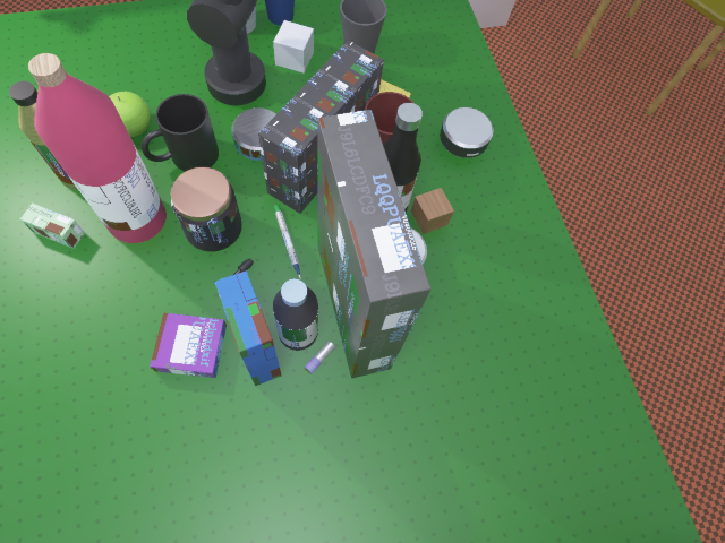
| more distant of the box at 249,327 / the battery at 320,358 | The battery |
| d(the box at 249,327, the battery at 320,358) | 0.175 m |
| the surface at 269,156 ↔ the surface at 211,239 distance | 0.143 m |
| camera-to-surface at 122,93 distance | 0.851 m |
